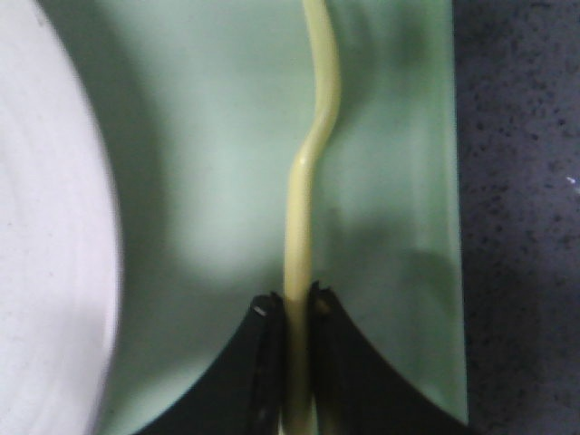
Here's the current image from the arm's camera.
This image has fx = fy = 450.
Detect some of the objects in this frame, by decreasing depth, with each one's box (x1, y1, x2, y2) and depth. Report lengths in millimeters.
1. green cutting board: [41, 0, 466, 435]; 130 mm
2. white plate: [0, 0, 120, 435]; 127 mm

